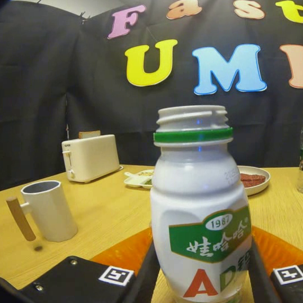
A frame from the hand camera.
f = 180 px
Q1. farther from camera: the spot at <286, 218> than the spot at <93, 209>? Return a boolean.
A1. False

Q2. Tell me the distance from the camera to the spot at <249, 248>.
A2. About 3.4 inches

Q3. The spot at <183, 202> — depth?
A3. About 3.2 inches

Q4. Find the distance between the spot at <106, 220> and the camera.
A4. About 14.3 inches

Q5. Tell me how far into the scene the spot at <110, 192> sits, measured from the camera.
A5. About 22.1 inches

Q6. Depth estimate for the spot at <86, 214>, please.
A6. About 16.0 inches

